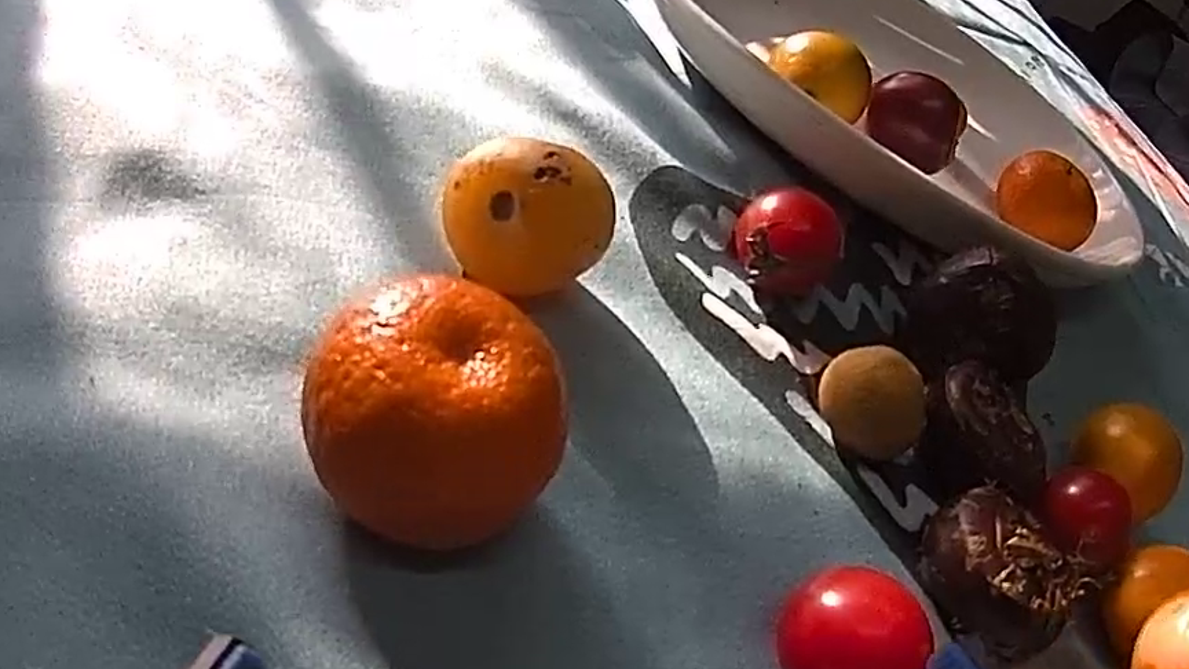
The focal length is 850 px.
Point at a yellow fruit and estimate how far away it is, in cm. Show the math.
Location: (526, 214)
Edges: (477, 148), (575, 279)
Span in the image = √((575 − 477)² + (279 − 148)²) = 164 px
Real span ≈ 3.7 cm
Distance = focal length × real span / span in the image = 850 × 3.7 / 164 = 19.2 cm
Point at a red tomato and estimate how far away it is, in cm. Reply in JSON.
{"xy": [853, 643], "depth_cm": 14.2}
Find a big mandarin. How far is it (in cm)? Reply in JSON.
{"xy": [436, 408], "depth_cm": 12.7}
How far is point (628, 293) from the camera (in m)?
0.213
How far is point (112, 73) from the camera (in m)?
0.192
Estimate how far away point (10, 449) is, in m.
0.126
